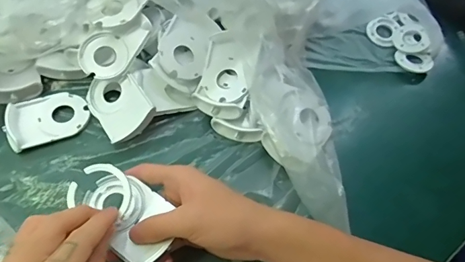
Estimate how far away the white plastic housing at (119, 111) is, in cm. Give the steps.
Endpoints: (94, 78), (133, 136)
Physical span ≈ 7.4 cm
Span in the image = √((133 - 94)² + (136 - 78)²) = 70 px
Focal length ≈ 400 px
Distance = focal length × physical span / span in the image = 400 × 7.4 / 70 = 42.3 cm
